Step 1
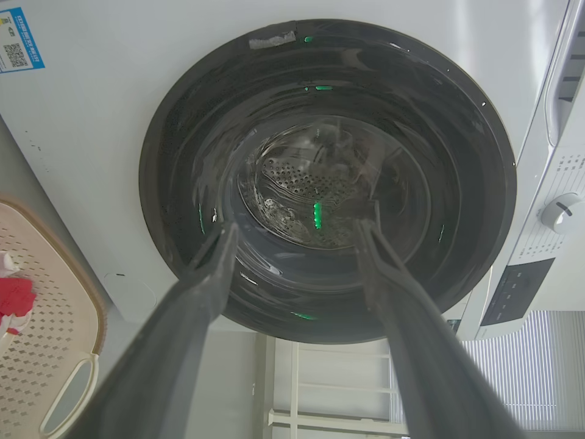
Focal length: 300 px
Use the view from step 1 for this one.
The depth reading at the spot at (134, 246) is 0.55 m.
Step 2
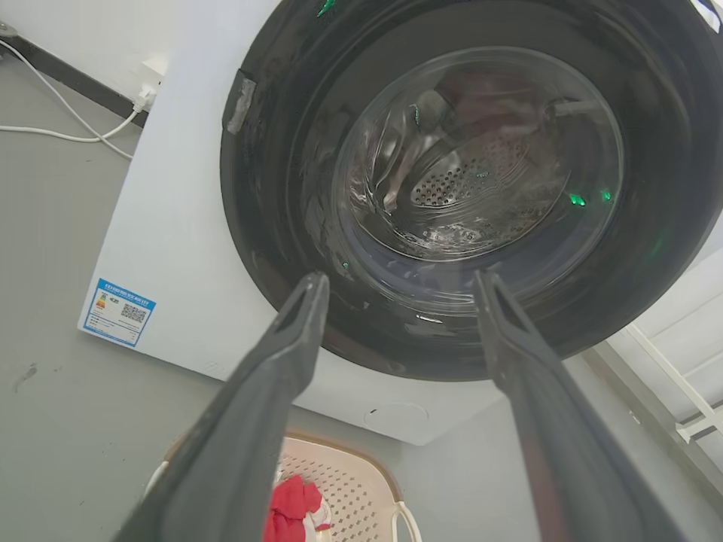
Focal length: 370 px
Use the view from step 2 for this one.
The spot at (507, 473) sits 0.87 m from the camera.
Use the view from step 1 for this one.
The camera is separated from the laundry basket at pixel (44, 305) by 0.48 m.
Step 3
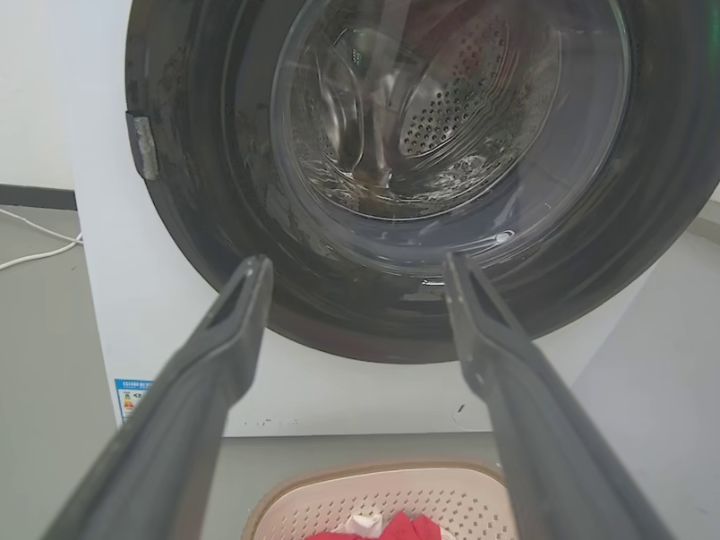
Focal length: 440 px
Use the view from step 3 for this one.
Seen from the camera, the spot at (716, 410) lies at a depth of 0.86 m.
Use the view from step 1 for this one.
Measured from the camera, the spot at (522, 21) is 0.28 m away.
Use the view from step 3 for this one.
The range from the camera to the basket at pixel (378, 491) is 0.51 m.
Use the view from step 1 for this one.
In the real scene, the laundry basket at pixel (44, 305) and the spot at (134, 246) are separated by 0.16 m, point to point.
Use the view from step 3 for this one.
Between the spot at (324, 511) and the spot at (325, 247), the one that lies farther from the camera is the spot at (324, 511).
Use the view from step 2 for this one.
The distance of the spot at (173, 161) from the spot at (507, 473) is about 0.95 m.
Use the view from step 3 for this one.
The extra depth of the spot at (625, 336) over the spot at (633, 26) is 0.69 m.
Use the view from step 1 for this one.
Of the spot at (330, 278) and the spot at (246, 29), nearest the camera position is the spot at (246, 29).
